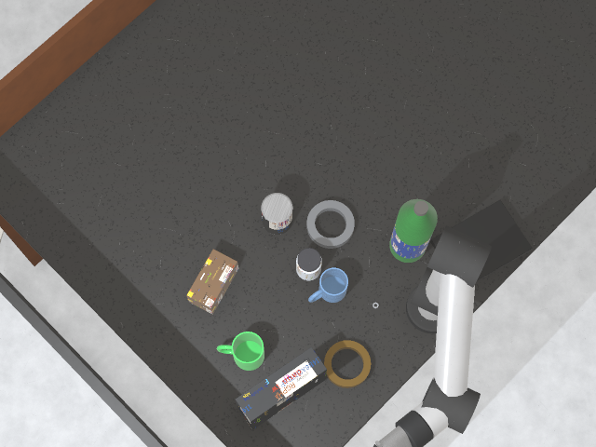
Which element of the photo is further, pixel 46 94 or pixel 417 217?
pixel 46 94

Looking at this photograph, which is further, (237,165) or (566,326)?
(566,326)

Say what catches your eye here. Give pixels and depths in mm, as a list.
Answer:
- mug (246, 350): 2773 mm
- box (212, 281): 2748 mm

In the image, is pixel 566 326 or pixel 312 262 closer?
pixel 312 262

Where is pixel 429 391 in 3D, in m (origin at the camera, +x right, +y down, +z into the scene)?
(0.268, 0.342, 2.397)

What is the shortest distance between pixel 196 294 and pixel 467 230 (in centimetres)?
66.7

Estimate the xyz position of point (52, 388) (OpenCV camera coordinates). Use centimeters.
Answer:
(-76.3, 51.4, 366.7)

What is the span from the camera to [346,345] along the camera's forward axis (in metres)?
2.758

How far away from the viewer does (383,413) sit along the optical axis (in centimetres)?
365.1

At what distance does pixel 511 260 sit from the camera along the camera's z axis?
9.242 ft

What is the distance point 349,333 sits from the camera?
278.9cm

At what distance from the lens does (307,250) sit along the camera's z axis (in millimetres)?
2746

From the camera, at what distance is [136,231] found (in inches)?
112.46

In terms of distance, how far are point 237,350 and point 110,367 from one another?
3.370ft

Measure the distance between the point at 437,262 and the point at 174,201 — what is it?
810 mm

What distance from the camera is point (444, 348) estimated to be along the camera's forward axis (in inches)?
93.45

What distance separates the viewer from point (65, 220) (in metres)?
2.863

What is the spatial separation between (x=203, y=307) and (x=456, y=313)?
69.0 cm
